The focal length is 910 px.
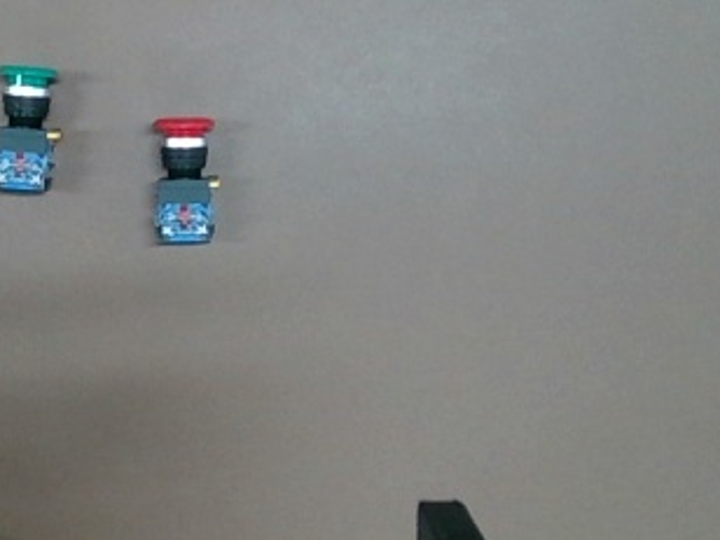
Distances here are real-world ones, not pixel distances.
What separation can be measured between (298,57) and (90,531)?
1.123 feet

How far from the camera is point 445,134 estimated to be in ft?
1.960

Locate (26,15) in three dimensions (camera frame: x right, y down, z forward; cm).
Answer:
(-21.4, -16.4, 54.8)

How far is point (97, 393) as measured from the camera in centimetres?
58.6

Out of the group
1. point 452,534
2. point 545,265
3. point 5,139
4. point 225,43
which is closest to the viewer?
point 452,534

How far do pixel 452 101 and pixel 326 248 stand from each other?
12.5cm

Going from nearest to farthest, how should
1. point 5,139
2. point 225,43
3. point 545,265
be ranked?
point 5,139, point 225,43, point 545,265

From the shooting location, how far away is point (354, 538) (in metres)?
0.623

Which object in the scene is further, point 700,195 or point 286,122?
point 700,195

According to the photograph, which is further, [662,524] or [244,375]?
[662,524]

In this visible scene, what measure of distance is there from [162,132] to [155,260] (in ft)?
0.286

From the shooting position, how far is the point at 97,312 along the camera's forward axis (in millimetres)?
579

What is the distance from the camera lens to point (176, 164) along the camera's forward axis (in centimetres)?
54.8

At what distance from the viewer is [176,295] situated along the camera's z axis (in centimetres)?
58.5

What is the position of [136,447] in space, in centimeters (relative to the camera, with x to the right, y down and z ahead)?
(-14.8, 11.7, 59.4)

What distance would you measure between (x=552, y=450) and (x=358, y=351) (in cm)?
14.4

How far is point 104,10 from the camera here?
555 millimetres

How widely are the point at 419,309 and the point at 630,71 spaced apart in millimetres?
205

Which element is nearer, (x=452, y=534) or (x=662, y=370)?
(x=452, y=534)

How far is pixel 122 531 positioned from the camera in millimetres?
600

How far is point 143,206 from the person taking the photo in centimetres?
57.5

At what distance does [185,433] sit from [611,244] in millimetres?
304

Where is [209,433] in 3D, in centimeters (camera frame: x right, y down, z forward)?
(-10.1, 10.8, 60.0)
